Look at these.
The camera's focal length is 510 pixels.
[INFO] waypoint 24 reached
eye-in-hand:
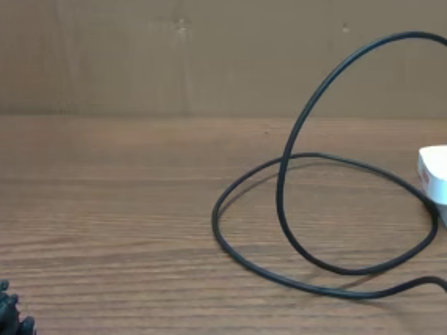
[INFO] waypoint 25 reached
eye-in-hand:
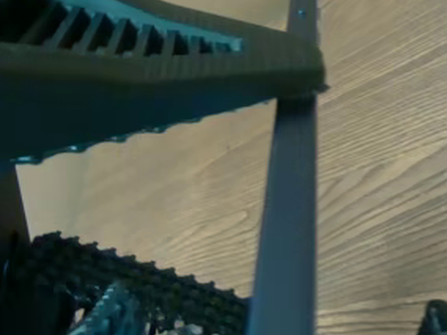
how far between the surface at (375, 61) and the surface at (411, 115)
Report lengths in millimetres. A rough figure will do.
~82mm
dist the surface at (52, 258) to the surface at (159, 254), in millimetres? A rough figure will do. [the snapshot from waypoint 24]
Approximately 83mm.
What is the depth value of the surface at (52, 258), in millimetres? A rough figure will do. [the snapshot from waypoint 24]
423mm or so.
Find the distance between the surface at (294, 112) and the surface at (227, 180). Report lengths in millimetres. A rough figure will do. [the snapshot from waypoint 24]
Roughly 168mm.
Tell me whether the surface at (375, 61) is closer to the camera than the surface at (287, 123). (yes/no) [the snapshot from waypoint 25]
no
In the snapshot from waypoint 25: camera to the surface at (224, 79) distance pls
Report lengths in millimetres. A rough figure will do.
84mm.
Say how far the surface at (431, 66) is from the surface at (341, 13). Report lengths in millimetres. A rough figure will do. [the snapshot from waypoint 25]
~158mm
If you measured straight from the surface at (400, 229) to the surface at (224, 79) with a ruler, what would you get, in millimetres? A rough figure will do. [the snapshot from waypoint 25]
~369mm
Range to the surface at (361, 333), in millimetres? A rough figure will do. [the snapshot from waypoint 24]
The camera is 323mm from the surface at (361, 333).
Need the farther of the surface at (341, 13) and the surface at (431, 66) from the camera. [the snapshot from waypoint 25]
The more distant is the surface at (341, 13).
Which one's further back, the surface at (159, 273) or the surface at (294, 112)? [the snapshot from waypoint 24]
Farther: the surface at (294, 112)
